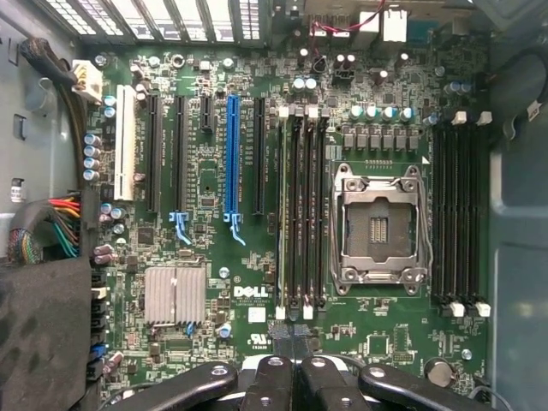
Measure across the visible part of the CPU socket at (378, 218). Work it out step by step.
Physical span ≈ 8.4 cm
Edge pixels: (378, 177), (378, 283)
Apparent span = 283 - 177 = 106 px
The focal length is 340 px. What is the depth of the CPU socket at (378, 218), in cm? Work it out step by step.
Distance from the camera = focal length * physical span / apparent span = 340 * 8.4 / 106 = 26.9 cm
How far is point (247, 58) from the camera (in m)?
0.271
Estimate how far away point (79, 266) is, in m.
0.225
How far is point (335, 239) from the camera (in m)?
0.267
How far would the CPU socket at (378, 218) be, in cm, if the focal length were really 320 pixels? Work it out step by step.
Distance from the camera = focal length * physical span / apparent span = 320 * 8.4 / 106 = 25.4 cm
